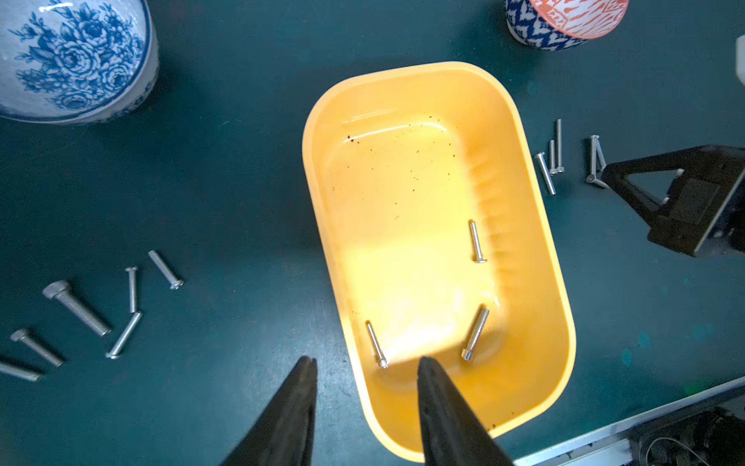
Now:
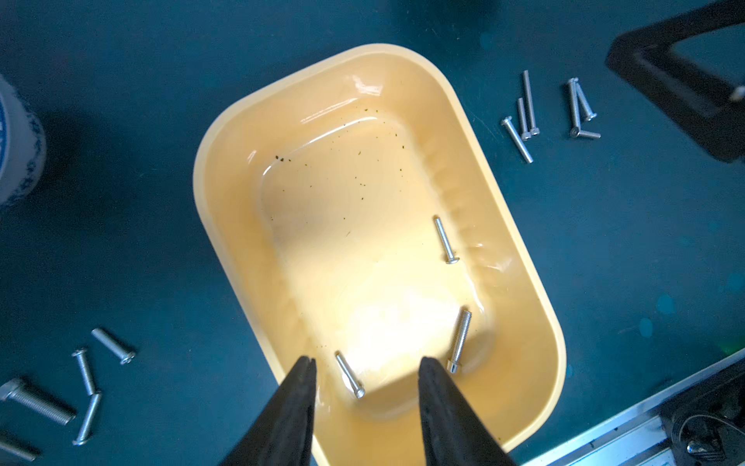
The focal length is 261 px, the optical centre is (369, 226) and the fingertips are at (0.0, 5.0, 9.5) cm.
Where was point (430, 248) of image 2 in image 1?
[462, 247]
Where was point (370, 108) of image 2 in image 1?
[434, 116]
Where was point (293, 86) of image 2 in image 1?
[384, 80]
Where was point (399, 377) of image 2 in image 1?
[417, 356]
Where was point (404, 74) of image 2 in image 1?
[476, 94]
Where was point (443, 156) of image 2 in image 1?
[491, 170]
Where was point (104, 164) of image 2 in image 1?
[193, 104]
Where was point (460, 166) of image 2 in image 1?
[509, 178]
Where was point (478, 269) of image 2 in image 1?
[501, 273]
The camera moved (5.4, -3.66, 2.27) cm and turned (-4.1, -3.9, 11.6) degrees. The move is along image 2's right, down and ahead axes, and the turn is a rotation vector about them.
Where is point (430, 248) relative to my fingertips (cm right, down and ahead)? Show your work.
In image 1: (462, 247)
Lens distortion: small
Corrected for the turn = (462, 247) rotated by (4.1, 3.9, -11.6) degrees = (483, 207)
Parallax in x = 483 - 430 = 53 px
Pixels from centre = 483 - 369 = 114 px
Depth = (focal length × move right - pixels from centre × move ahead) / parallax = (261 × 5.4 - 114 × 2.27) / 53 = (1409.4 - 258.78) / 53 = 1150.62 / 53 = 21.7 cm
Right of the camera = (x - centre x) × depth / focal length = (430 - 369) × 21.7 / 261 = 5.1 cm
Down from the camera = (y - centre y) × depth / focal length = (248 - 226) × 21.7 / 261 = 1.8 cm
From the fingertips = (right, down, depth) - fingertips = (5.1, 1.8, 21.7) - (0.0, 5.0, 9.5) = (5.1, -3.2, 12.2) cm
Between the fingers? no
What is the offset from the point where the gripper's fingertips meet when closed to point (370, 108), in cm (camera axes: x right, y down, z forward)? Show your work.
In image 1: (434, 116)
Lens distortion: small
Corrected for the turn = (434, 116) rotated by (4.1, 3.9, -11.6) degrees = (429, 78)
Parallax in x = 429 - 370 = 59 px
Pixels from centre = 429 - 369 = 60 px
Depth = (focal length × move right - pixels from centre × move ahead) / parallax = (261 × 5.4 - 60 × 2.27) / 59 = (1409.4 - 136.2) / 59 = 1273.2 / 59 = 21.6 cm
Right of the camera ≈ 0.1 cm
Down from the camera ≈ -9.0 cm
From the fingertips = (right, down, depth) - fingertips = (0.1, -9.0, 21.6) - (0.0, 5.0, 9.5) = (0.1, -14.0, 12.1) cm
Between the fingers? no
